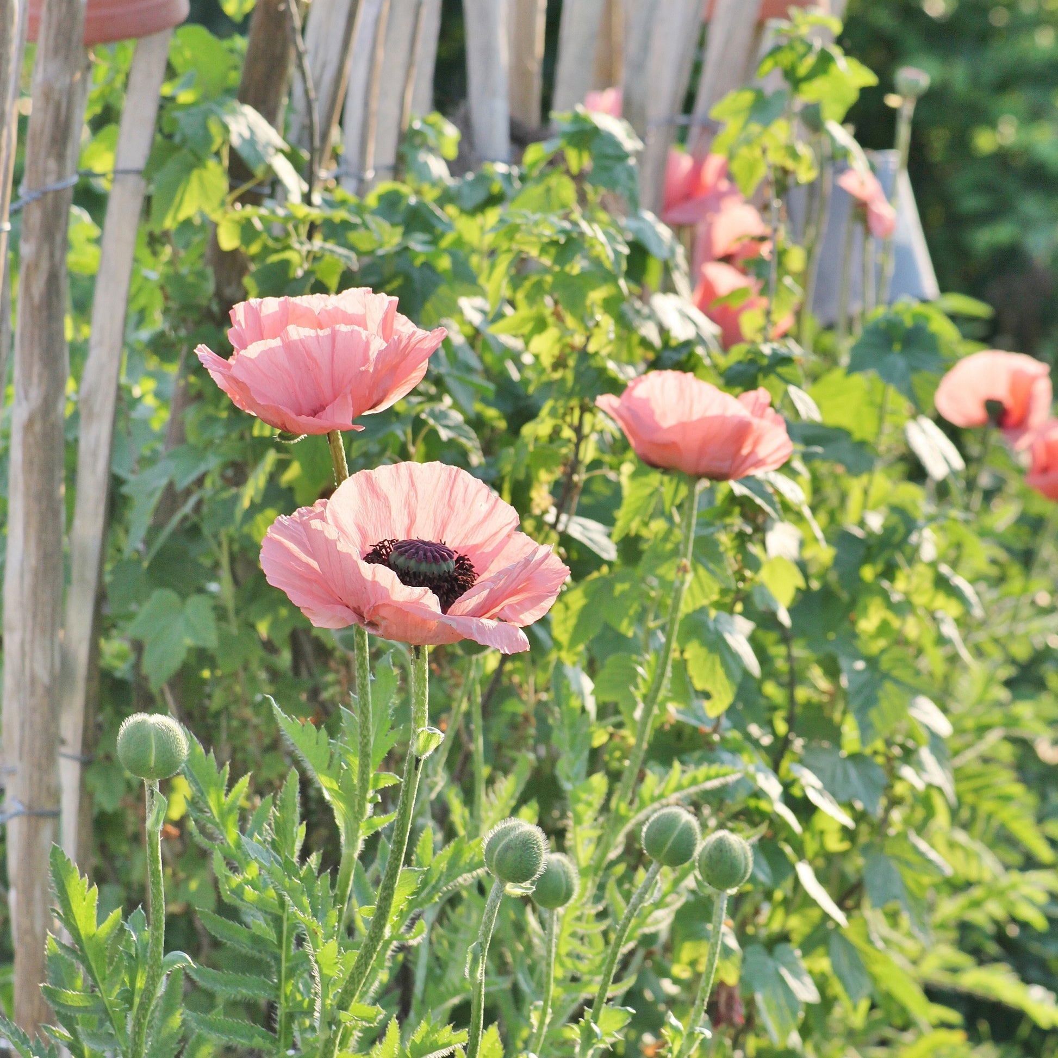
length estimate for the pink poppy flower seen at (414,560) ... 0.115 m
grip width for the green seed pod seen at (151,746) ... 0.026 m
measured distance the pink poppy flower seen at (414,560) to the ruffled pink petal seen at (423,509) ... 0.050 m
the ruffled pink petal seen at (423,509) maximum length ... 0.076 m
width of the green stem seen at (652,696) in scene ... 0.006 m
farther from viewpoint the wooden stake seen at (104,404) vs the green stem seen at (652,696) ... the wooden stake
